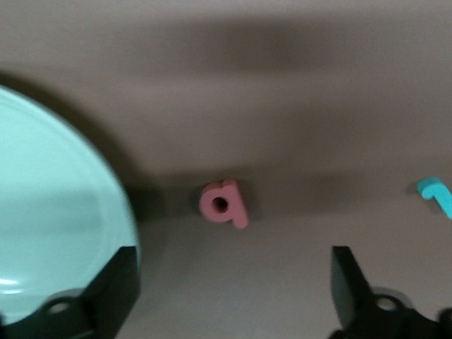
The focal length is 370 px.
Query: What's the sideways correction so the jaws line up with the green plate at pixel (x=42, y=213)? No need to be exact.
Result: Left: 12 cm
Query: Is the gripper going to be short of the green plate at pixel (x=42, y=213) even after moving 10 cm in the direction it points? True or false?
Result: False
